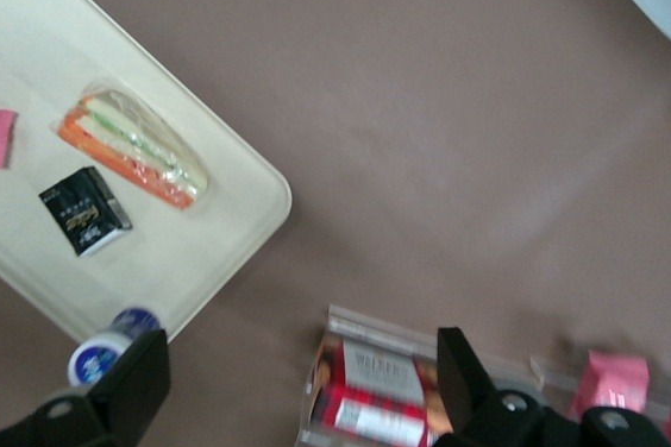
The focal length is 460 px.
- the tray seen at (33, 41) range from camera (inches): 17.6
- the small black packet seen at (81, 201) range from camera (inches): 17.1
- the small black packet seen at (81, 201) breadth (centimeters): 5.6
